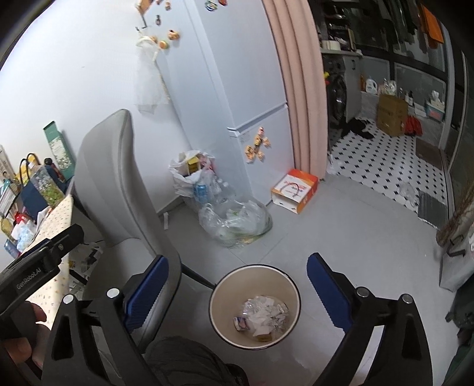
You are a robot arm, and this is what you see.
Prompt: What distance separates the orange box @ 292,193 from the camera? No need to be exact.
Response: ~42 inches

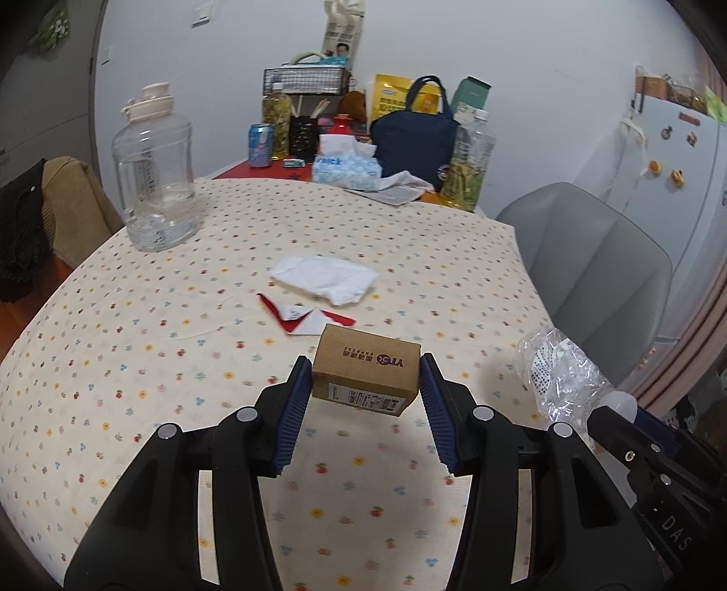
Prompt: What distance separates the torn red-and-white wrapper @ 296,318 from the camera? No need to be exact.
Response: ~10 inches

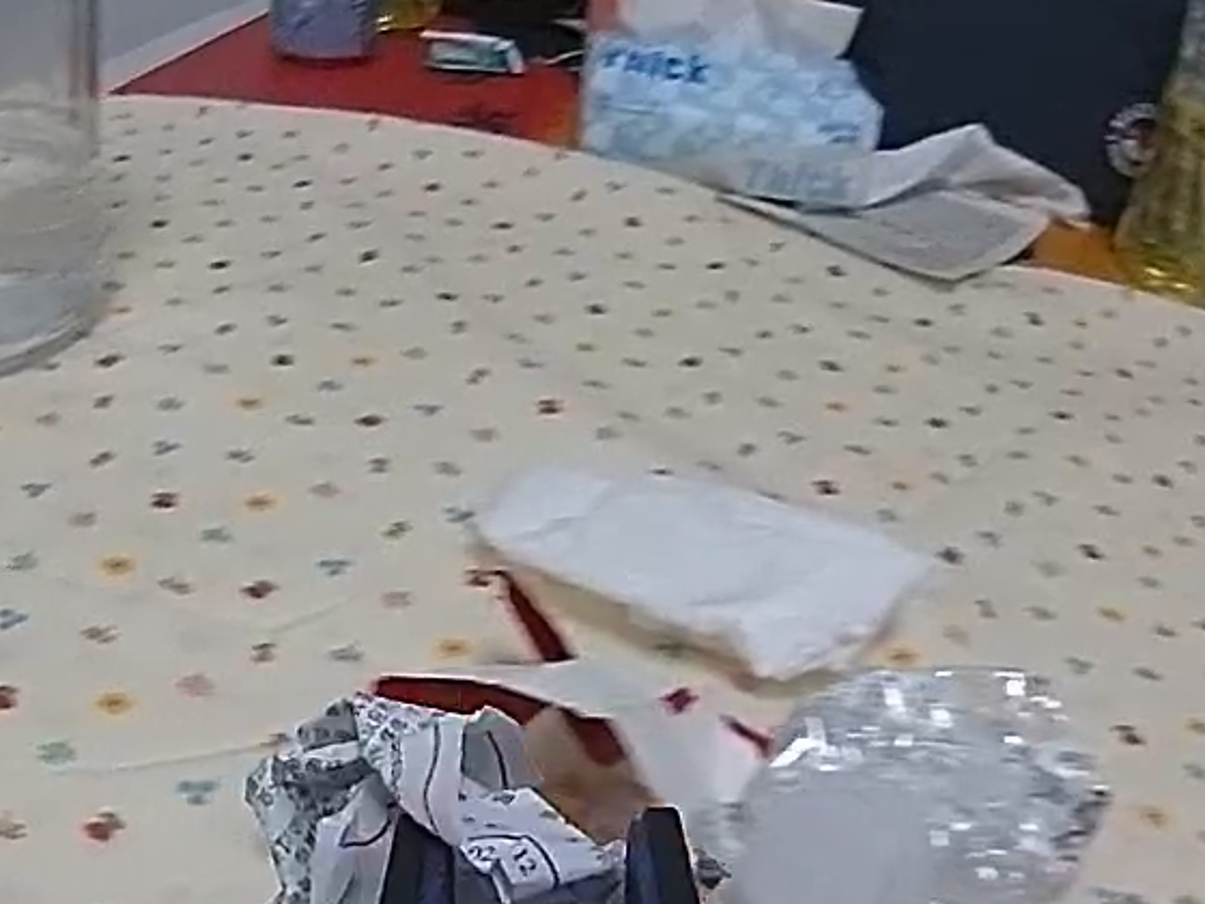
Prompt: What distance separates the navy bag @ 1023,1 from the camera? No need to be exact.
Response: ~25 inches

